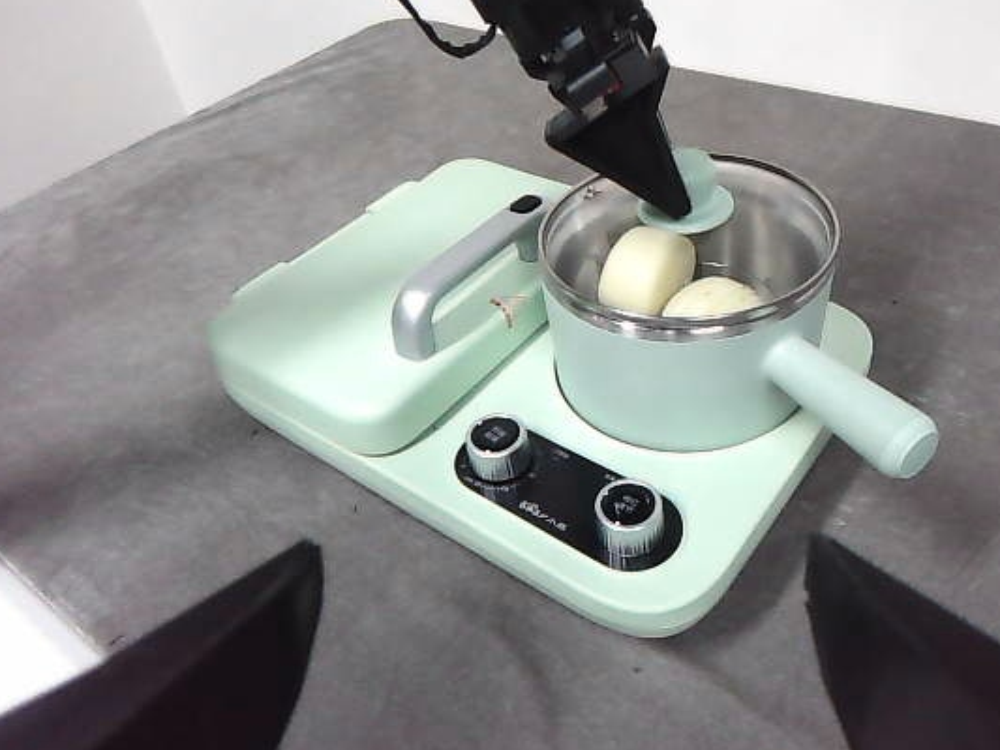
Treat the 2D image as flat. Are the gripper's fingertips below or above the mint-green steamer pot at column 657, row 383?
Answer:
In the 2D image, the gripper's fingertips are below the mint-green steamer pot at column 657, row 383.
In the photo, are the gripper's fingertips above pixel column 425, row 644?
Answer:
Yes.
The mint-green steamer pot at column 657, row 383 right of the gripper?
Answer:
yes
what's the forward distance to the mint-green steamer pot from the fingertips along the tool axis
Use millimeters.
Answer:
That'd be 286 millimetres.
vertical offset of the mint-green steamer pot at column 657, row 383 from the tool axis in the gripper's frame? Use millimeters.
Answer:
It's 90 millimetres down in the gripper's frame.
